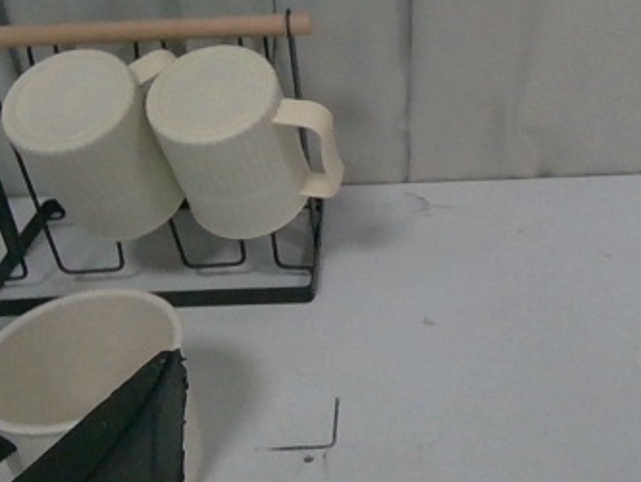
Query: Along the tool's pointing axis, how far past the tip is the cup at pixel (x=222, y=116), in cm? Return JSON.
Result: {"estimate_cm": 30.0}
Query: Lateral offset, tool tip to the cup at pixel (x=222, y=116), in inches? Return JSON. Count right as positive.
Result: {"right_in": -4.3}
